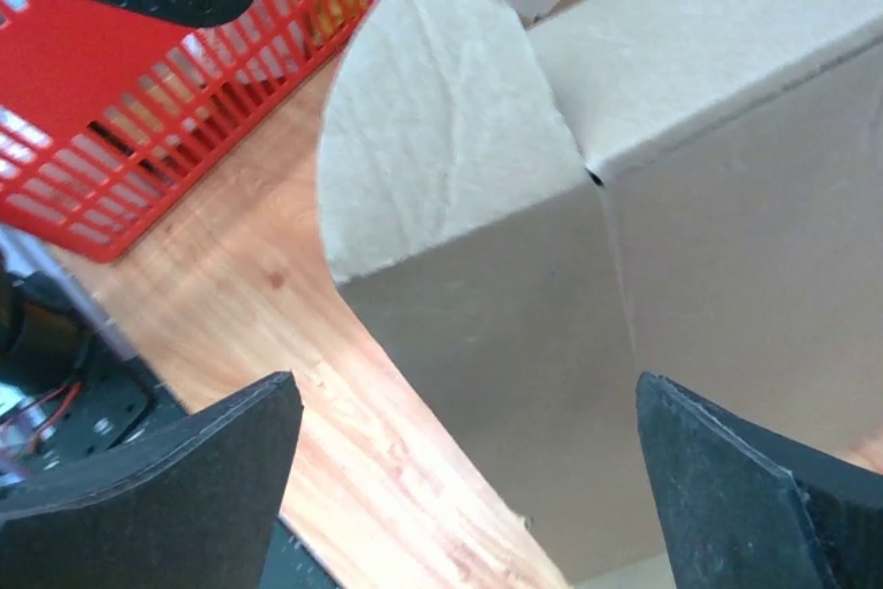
**Question:** How far are the pincers' tips from the basket at (x=80, y=104), in centimeters?
**Answer:** 40.0 centimeters

**Question:** For alignment with the box at (x=708, y=192), is a rightward move of the end effector required? Write 1 for yes and 0 for no.
**Answer:** 1

**Question:** How far does the hand have to reach forward to get level with the box at (x=708, y=192), in centimeters?
**Answer:** 2.6 centimeters

